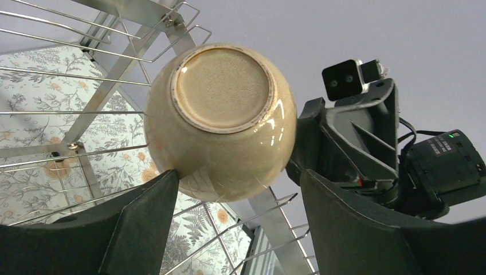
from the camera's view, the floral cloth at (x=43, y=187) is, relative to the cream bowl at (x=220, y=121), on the left.
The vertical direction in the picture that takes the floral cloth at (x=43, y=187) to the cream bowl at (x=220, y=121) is up.
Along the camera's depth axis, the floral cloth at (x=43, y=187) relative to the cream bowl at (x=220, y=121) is farther.
